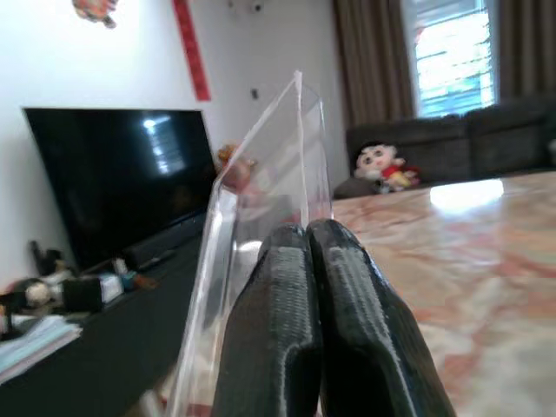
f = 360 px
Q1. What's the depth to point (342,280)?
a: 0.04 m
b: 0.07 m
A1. b

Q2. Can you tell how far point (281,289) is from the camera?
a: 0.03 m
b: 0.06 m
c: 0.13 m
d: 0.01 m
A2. b

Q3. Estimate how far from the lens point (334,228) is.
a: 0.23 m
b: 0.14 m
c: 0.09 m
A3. c

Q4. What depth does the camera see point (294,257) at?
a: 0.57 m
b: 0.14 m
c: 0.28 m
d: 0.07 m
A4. d

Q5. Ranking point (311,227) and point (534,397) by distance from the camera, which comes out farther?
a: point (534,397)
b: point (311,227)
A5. a

